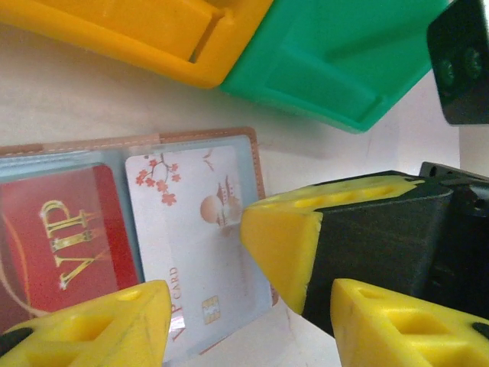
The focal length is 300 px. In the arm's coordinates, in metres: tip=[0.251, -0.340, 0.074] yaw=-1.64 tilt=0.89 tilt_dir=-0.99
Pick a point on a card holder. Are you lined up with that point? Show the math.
Card holder: pixel (184, 186)
Spot straight below the gripper: (172, 269)
Gap right in the image ≈ 0.006 m
Gap up in the image ≈ 0.035 m
Image right, in the arm's axes = (cos(yaw), sin(yaw)) = (cos(-1.64), sin(-1.64)) = (-0.069, -0.998)
Image up, in the arm's axes = (-sin(yaw), cos(yaw)) = (0.998, -0.069)
Move = gap right × image right + gap up × image up = 0.006 × (-0.069, -0.998) + 0.035 × (0.998, -0.069) = (0.035, -0.008) m
New position = tip + move = (0.251, -0.340) + (0.035, -0.008) = (0.286, -0.348) m
Length of the move = √(0.035² + (-0.008)²) = 0.036 m
Lined up (within 0.02 m)? 0.036 ≥ 0.02, so no
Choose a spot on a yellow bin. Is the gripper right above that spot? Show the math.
Yellow bin: pixel (191, 41)
Spot straight below the gripper: (172, 269)
Gap right in the image ≈ -0.010 m (as if seen from straight overhead; perspective puts the point's pixel right of the landing spot)
Gap up in the image ≈ 0.084 m
Image right, in the arm's axes = (cos(yaw), sin(yaw)) = (cos(-1.64), sin(-1.64)) = (-0.069, -0.998)
Image up, in the arm's axes = (-sin(yaw), cos(yaw)) = (0.998, -0.069)
Move = gap right × image right + gap up × image up = -0.010 × (-0.069, -0.998) + 0.084 × (0.998, -0.069) = (0.085, 0.004) m
New position = tip + move = (0.251, -0.340) + (0.085, 0.004) = (0.336, -0.336) m
Length of the move = √(0.085² + 0.004²) = 0.085 m
Lined up (within 0.02 m)? 0.085 ≥ 0.02, so no
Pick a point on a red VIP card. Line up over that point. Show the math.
Red VIP card: pixel (65, 252)
Spot straight below the gripper: (172, 269)
Gap right in the image ≈ -0.040 m
Gap up in the image ≈ 0.013 m
Image right, in the arm's axes = (cos(yaw), sin(yaw)) = (cos(-1.64), sin(-1.64)) = (-0.069, -0.998)
Image up, in the arm's axes = (-sin(yaw), cos(yaw)) = (0.998, -0.069)
Move = gap right × image right + gap up × image up = -0.040 × (-0.069, -0.998) + 0.013 × (0.998, -0.069) = (0.016, 0.039) m
New position = tip + move = (0.251, -0.340) + (0.016, 0.039) = (0.267, -0.301) m
Length of the move = √(0.016² + 0.039²) = 0.042 m
Lined up already (within 0.02 m)? 0.042 ≥ 0.02, so no
